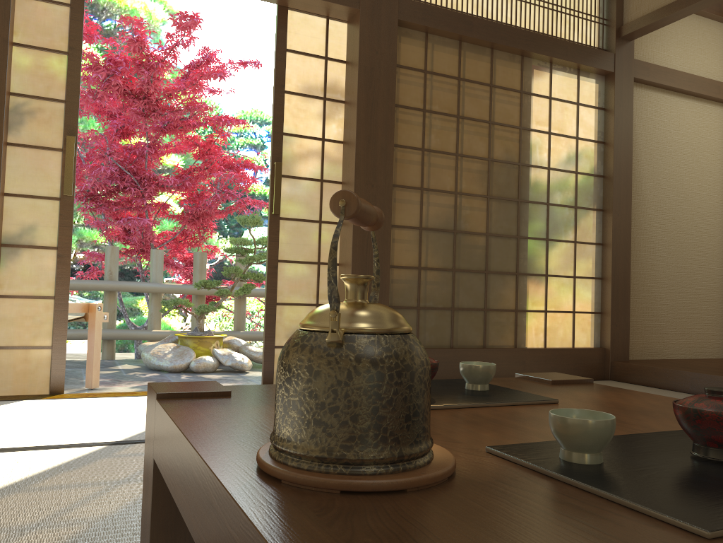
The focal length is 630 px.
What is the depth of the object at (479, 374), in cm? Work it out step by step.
Edge pixels: (459, 370), (495, 370)
True size: about 7.3 cm
Apparent size = 495 - 459 = 36 px
Distance = focal length * true size / apparent size = 630 * 7.3 / 36 = 127.8 cm
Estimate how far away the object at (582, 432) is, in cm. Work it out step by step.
Edge pixels: (549, 426), (615, 426)
True size: about 7.6 cm
Apparent size = 615 - 549 = 66 px
Distance = focal length * true size / apparent size = 630 * 7.6 / 66 = 72.5 cm
